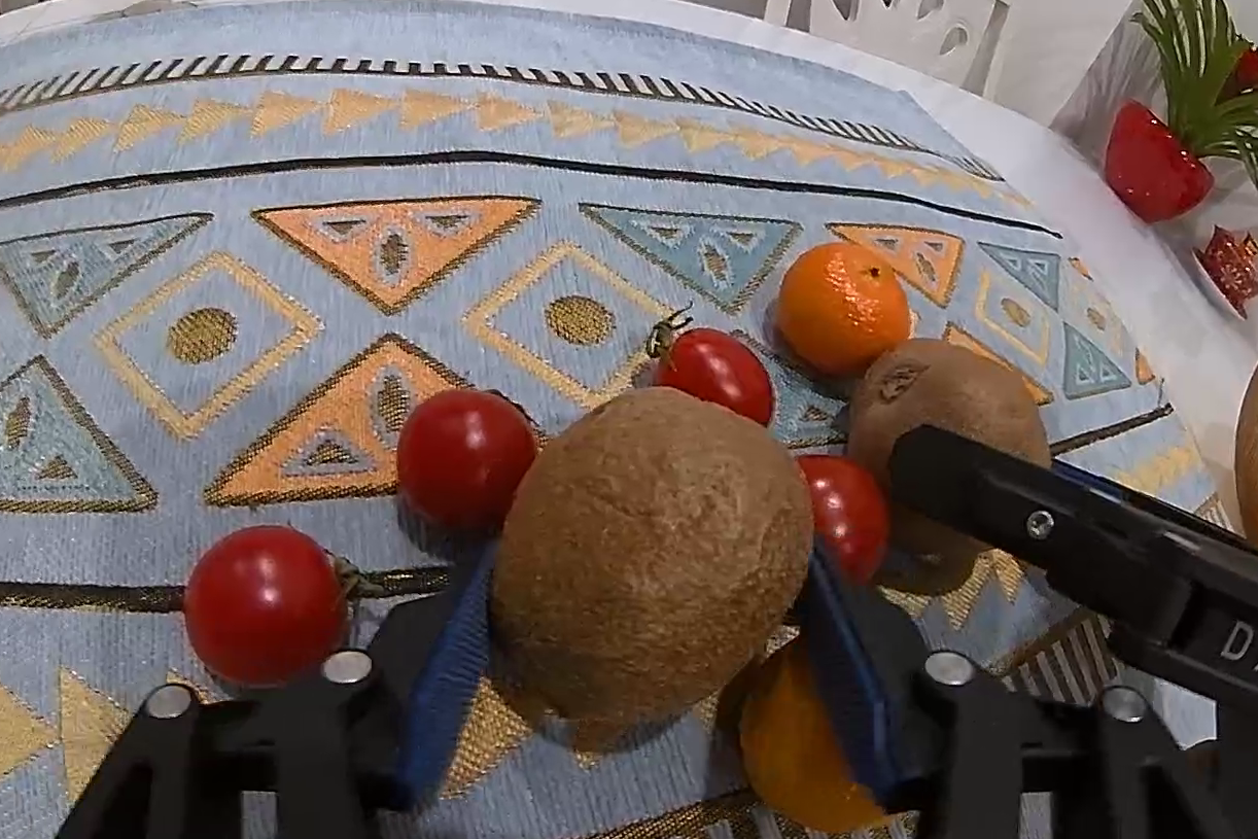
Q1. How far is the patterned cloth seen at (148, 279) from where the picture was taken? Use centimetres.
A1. 12.9 centimetres

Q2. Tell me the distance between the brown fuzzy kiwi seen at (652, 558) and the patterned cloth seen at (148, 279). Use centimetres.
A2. 14.8 centimetres

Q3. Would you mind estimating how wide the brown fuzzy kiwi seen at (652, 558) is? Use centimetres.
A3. 4.7 centimetres

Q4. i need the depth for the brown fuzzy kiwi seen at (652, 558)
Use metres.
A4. 0.089 metres

